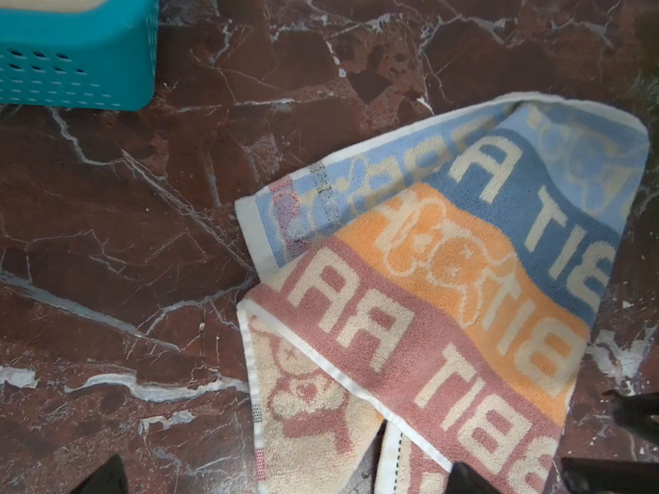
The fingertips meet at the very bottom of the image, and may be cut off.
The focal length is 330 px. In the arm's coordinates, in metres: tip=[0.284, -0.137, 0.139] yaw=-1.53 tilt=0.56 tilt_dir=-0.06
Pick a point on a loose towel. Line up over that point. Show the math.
Loose towel: pixel (441, 317)
Where the gripper would land: (267, 393)
Error right in the image ≈ 0.112 m
Error up in the image ≈ 0.048 m
Image right, in the arm's axes = (cos(yaw), sin(yaw)) = (cos(-1.53), sin(-1.53)) = (0.041, -0.999)
Image up, in the arm's axes = (-sin(yaw), cos(yaw)) = (0.999, 0.041)
Move = error right * image right + error up * image up = 0.112 * (0.041, -0.999) + 0.048 * (0.999, 0.041) = (0.053, -0.110) m
New position = tip + move = (0.284, -0.137) + (0.053, -0.110) = (0.337, -0.247) m
Length of the move = sqrt(0.053^2 + (-0.110)^2) = 0.122 m
Lined up already (within 0.02 m)? 0.122 >= 0.02, so no
